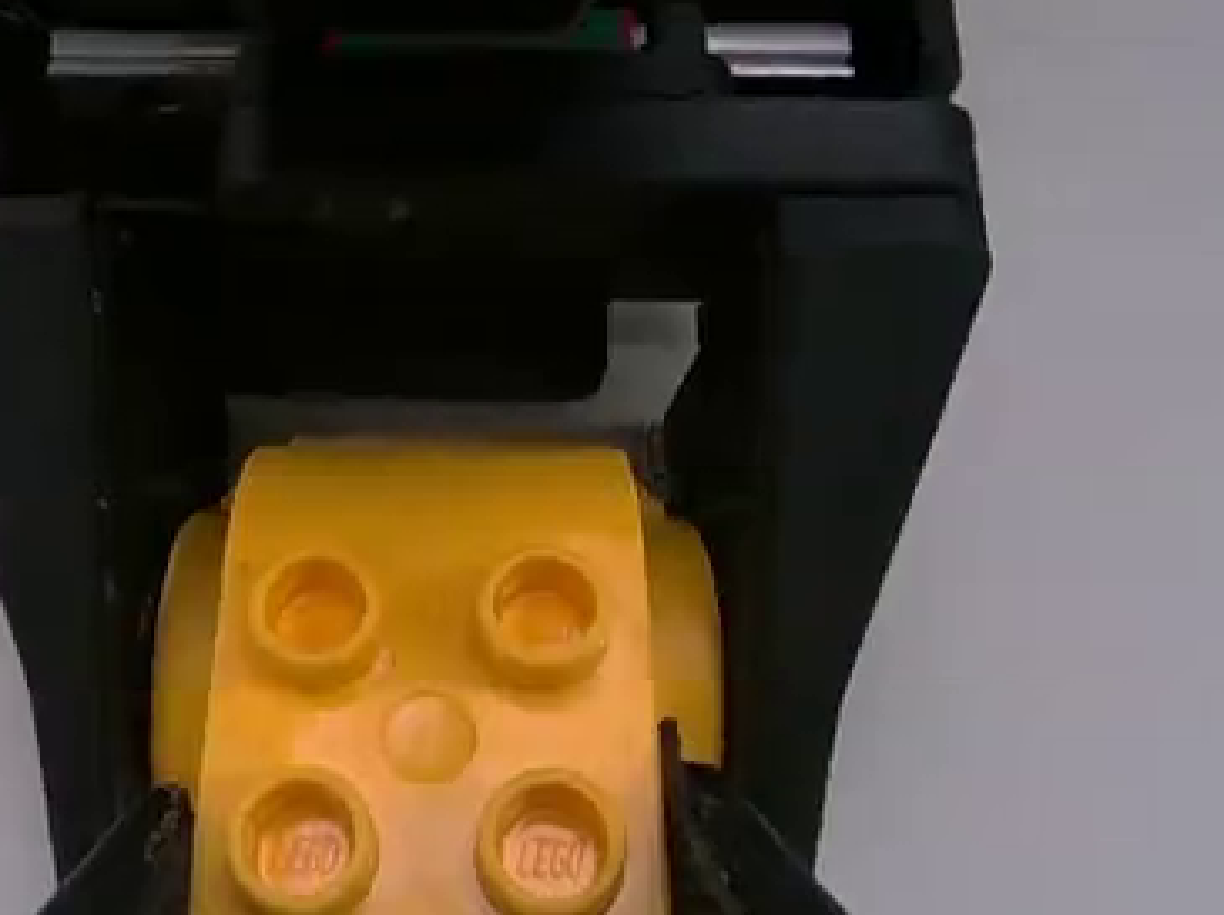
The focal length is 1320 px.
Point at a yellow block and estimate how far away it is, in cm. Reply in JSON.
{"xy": [407, 708], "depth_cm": 9.1}
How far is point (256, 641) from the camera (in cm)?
9.2
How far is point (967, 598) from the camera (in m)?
0.167
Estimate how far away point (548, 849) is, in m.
0.086
